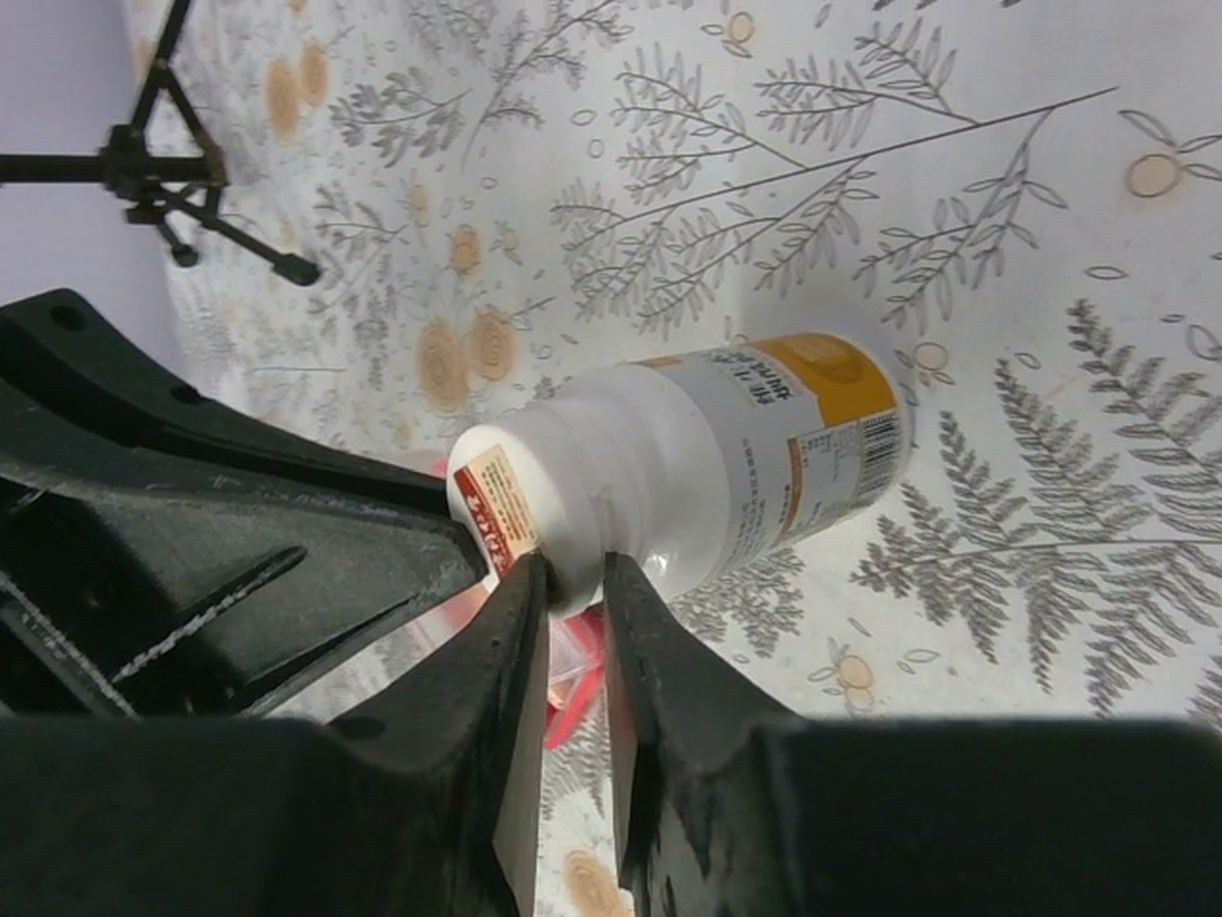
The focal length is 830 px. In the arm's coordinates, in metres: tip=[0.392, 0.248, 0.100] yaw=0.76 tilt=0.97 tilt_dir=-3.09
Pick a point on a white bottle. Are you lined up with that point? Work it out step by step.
White bottle: at (695, 457)
Where the gripper would land, going straight down: (870, 457)
Offset right in the image ≈ 0.006 m, after correcting for the viewing angle (in raw pixels, the point is left of the landing spot)
Offset up in the image ≈ 0.016 m
Image right, in the arm's axes = (cos(yaw), sin(yaw)) = (cos(0.76), sin(0.76)) = (0.725, 0.689)
Image up, in the arm's axes = (-sin(yaw), cos(yaw)) = (-0.689, 0.725)
Move = offset right × image right + offset up × image up = 0.006 × (0.725, 0.689) + 0.016 × (-0.689, 0.725) = (-0.007, 0.016) m
Target = tip + move = (0.392, 0.248) + (-0.007, 0.016) = (0.385, 0.264) m
Distance to move = √((-0.007)² + 0.016²) = 0.017 m
Lined up (within 0.02 m)? 0.017 < 0.02, so yes
